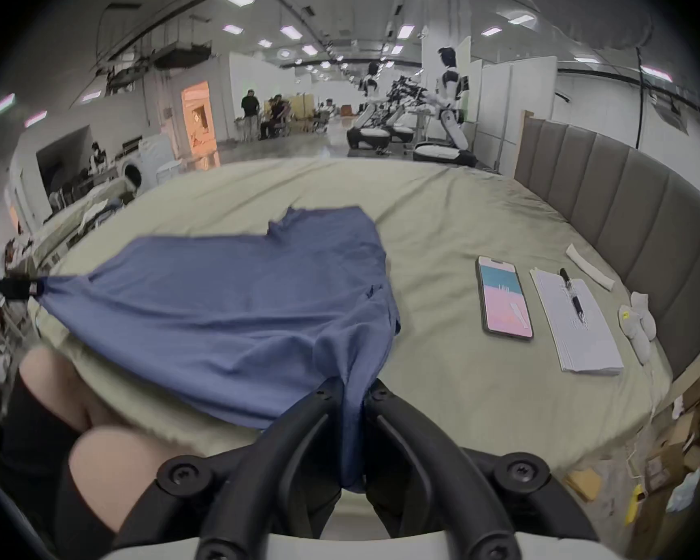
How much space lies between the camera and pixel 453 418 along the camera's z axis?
0.181m

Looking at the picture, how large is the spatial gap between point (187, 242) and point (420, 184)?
26.36 inches

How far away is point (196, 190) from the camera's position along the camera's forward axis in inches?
29.00

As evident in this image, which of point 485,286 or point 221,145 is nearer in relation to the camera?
point 485,286

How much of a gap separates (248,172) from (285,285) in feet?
2.629

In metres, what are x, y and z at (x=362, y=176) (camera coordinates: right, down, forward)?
(0.041, -0.349, 0.730)

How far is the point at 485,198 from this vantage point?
24.84 inches

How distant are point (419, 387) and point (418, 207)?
441mm

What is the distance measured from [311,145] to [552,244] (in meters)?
5.068

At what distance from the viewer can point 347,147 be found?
4054 mm

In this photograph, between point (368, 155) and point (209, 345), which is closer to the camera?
point (209, 345)

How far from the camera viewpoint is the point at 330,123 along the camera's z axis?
636.9cm

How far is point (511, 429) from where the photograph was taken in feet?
0.534

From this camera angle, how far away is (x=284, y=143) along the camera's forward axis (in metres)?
4.788

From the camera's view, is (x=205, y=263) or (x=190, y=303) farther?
(x=205, y=263)

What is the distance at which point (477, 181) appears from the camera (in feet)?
2.570

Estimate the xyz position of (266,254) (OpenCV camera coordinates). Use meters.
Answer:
(-0.135, -0.042, 0.355)

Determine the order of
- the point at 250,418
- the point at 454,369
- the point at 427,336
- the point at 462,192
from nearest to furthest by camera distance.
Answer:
the point at 250,418
the point at 454,369
the point at 427,336
the point at 462,192

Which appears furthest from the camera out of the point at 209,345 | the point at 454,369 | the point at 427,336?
the point at 427,336

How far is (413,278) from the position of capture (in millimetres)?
334

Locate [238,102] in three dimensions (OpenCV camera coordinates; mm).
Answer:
(-3436, -5496, 5189)

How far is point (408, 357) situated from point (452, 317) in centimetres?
8.9

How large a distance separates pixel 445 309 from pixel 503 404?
143 mm
